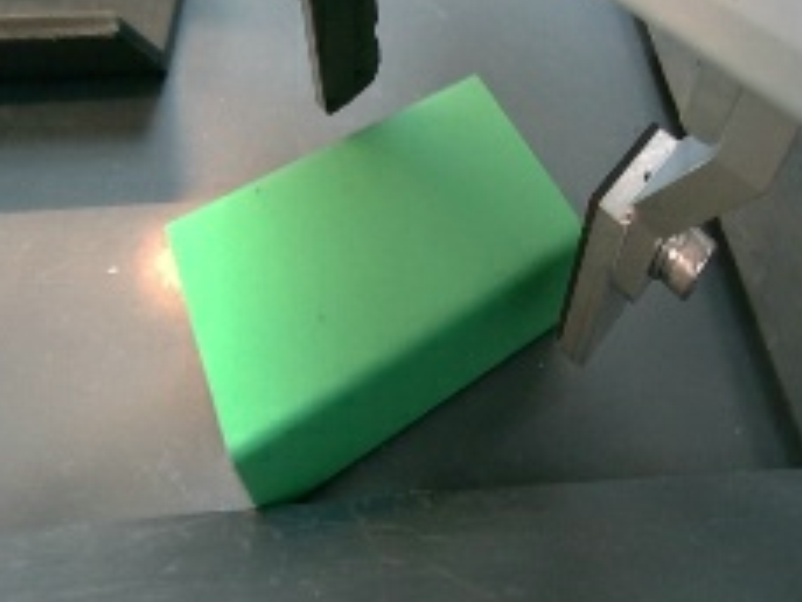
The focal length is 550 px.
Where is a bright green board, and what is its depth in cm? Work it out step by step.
Pixel: (337, 299)
Endpoints: (209, 371), (562, 200)
Size in the image = √((562 − 209)² + (371 − 200)²) = 392 px
Actual size ≈ 9.8 cm
Depth = focal length × actual size / size in the image = 550 × 9.8 / 392 = 13.8 cm
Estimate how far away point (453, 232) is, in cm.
14.7
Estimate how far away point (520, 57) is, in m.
0.236
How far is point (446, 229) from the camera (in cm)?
14.8
